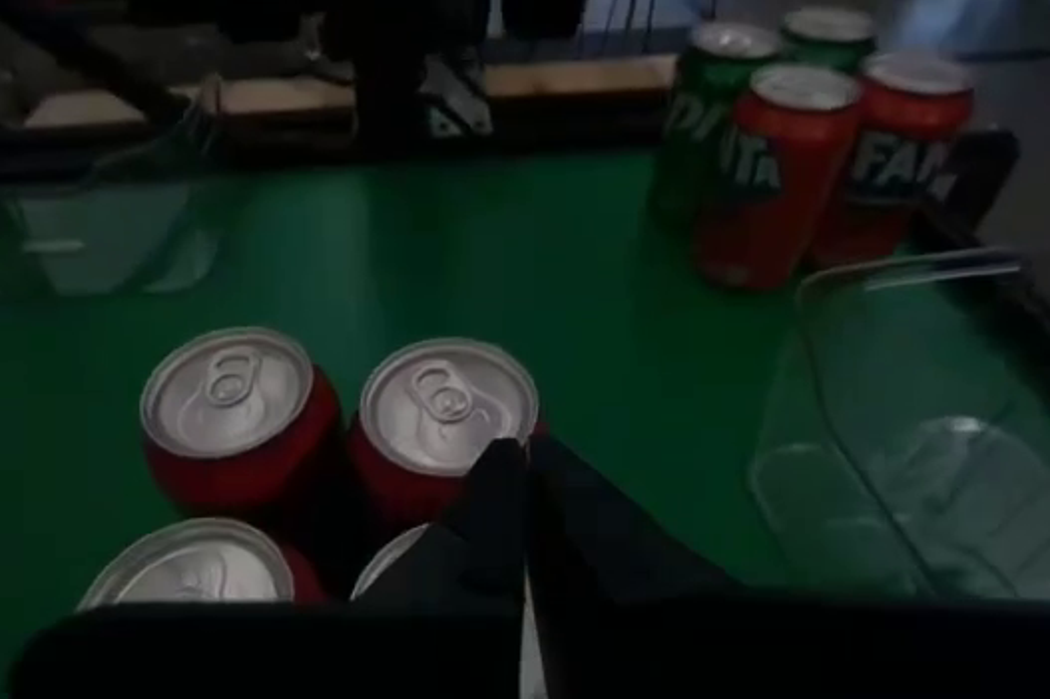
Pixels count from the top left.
Q1. Cropping slivers off the image's upper edge, which object is lost sooner, the red soda can at x=789, y=138 or the green soda can at x=829, y=32?
A. the red soda can
B. the green soda can
A1. B. the green soda can

Q2. Would the right arm have the shorter reach to the green soda can at x=829, y=32, if arms stood at the photo's left and right edges?
A. no
B. yes
A2. B. yes

